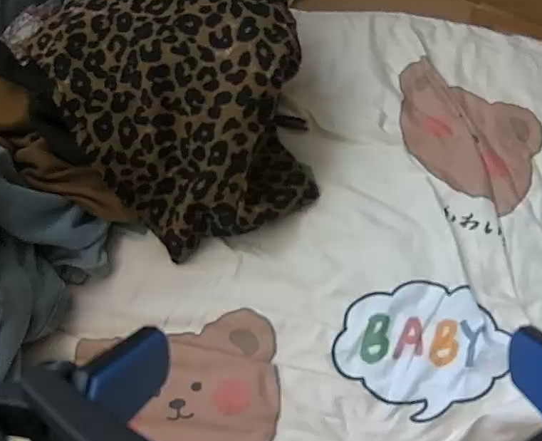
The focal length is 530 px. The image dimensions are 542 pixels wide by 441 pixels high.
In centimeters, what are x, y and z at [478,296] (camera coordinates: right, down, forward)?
(21.5, 8.1, 51.2)

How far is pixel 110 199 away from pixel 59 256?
89mm

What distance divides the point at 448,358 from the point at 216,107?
0.334m

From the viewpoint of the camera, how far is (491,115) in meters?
0.609

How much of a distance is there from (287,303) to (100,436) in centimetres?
46.0

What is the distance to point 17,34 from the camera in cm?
55.7

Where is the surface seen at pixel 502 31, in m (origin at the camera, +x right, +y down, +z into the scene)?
(0.335, -0.280, 0.684)

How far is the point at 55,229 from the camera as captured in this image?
1.732 feet

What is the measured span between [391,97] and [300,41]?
0.158 metres

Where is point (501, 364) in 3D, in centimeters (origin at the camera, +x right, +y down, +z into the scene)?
(22.3, 14.4, 46.7)

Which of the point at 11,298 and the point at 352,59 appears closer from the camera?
the point at 11,298

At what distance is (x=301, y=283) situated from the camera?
540 millimetres

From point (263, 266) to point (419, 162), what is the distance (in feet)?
0.702

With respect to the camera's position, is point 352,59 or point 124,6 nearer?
point 124,6

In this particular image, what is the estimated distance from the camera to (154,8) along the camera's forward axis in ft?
1.706

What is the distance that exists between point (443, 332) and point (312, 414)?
154mm

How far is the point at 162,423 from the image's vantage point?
1.600 feet

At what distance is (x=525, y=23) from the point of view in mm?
705

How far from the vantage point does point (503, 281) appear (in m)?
0.517

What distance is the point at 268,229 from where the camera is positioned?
1.882 ft
